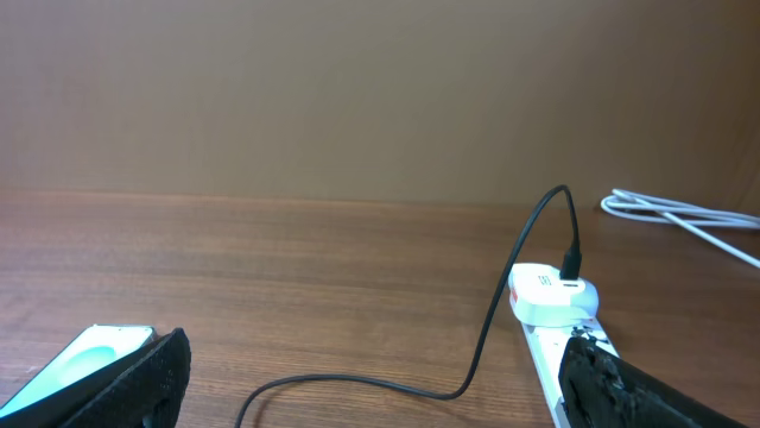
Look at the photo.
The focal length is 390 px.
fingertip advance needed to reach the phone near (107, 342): 7 in.
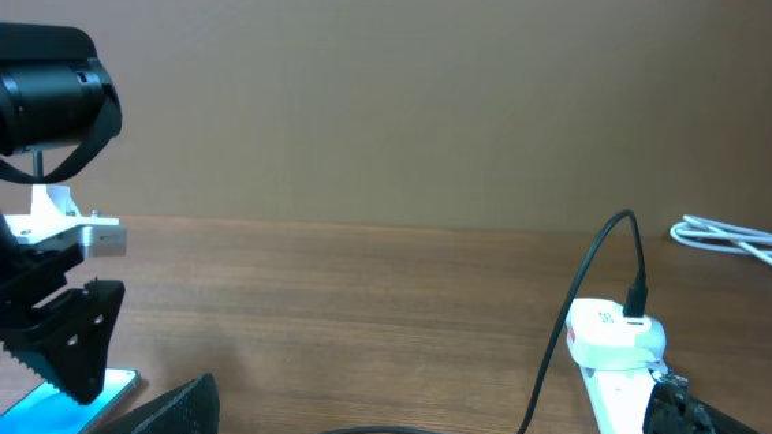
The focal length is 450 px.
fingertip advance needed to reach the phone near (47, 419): 6 in.
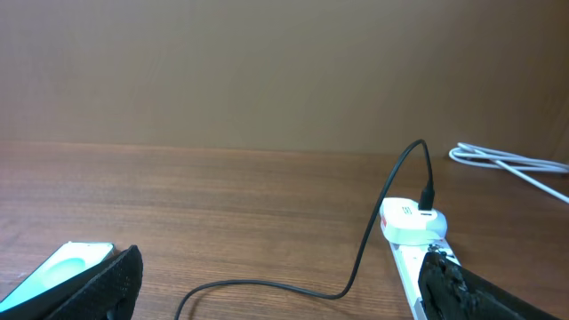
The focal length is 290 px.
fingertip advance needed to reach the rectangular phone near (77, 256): 7 in.
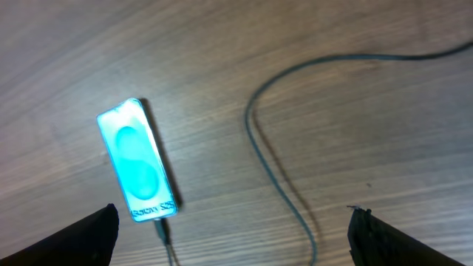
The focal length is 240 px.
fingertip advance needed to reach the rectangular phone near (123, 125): 8 in.
